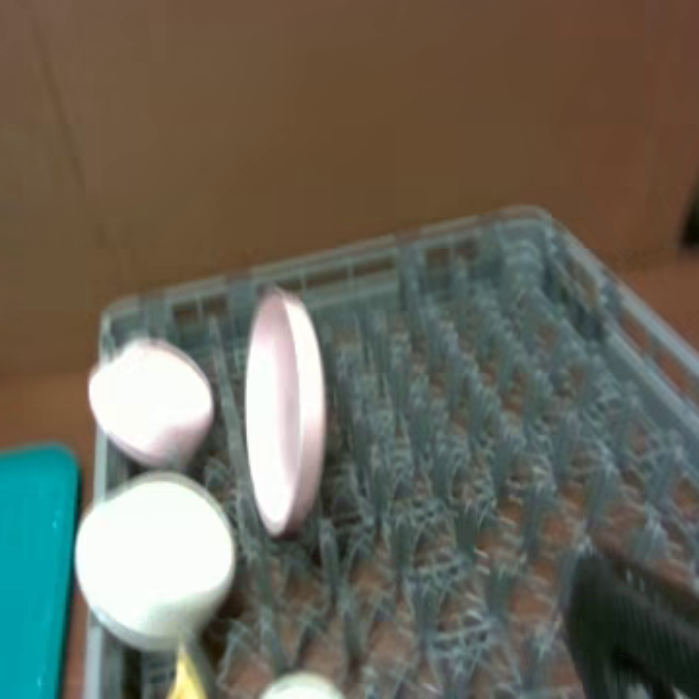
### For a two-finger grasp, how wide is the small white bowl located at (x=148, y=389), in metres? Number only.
0.106

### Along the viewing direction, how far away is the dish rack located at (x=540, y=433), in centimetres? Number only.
55.7

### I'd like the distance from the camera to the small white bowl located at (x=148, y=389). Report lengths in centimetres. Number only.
53.9

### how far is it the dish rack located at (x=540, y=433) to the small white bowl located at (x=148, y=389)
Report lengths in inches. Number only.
13.6

